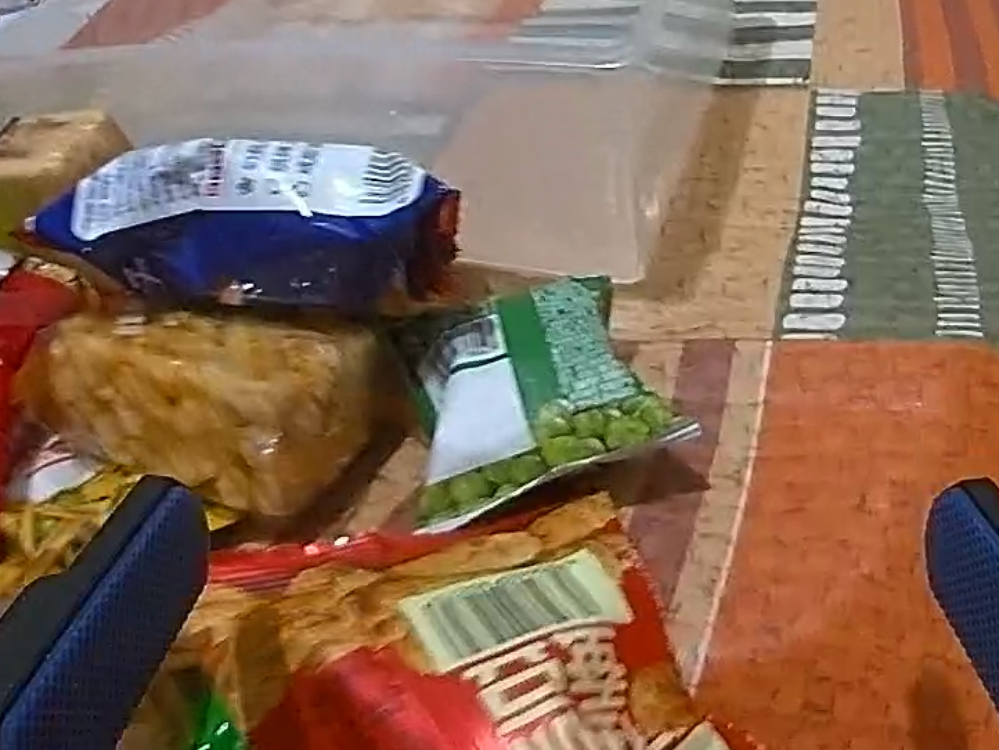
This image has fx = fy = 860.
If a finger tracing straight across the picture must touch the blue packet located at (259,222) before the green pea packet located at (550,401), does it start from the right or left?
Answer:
Left
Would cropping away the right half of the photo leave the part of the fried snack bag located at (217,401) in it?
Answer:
Yes
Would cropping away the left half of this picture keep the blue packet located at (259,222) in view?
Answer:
No
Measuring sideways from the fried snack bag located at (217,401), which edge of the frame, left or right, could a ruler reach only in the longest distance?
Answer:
Right
